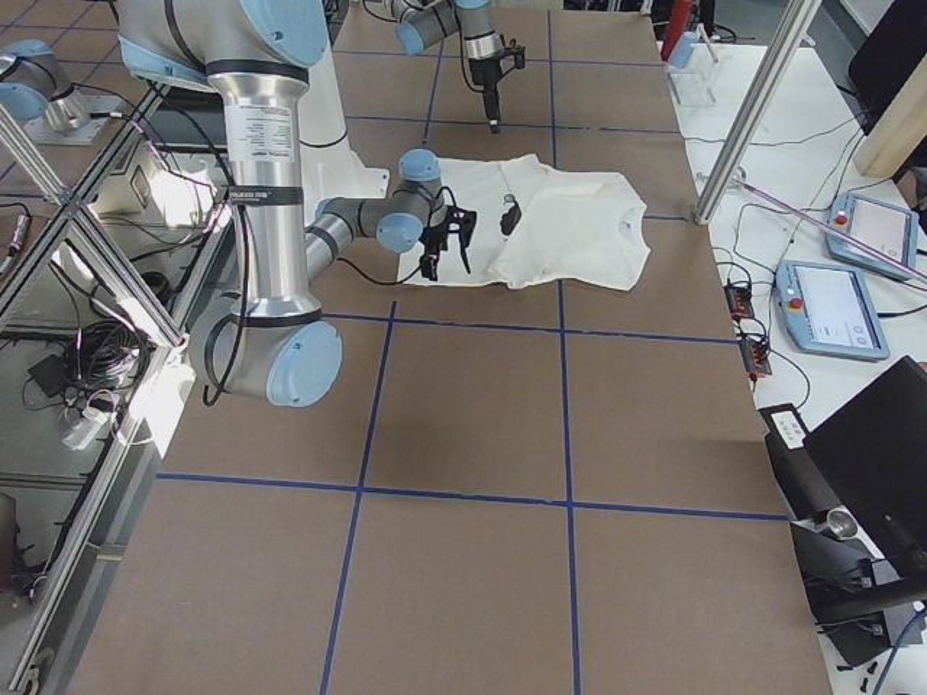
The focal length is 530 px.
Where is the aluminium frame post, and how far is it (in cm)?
(794, 23), 101.6 cm
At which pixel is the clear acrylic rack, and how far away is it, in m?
(695, 84), 1.976 m
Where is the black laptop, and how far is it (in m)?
(869, 459), 0.880 m
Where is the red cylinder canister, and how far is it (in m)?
(678, 20), 2.009 m
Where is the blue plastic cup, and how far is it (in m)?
(680, 57), 1.975 m
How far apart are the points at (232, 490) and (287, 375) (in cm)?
48.0
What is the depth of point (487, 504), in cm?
100.3
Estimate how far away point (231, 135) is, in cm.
63.2
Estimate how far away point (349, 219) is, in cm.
99.9
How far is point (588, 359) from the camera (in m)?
1.190
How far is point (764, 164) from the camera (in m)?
1.755
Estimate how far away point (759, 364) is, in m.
1.272
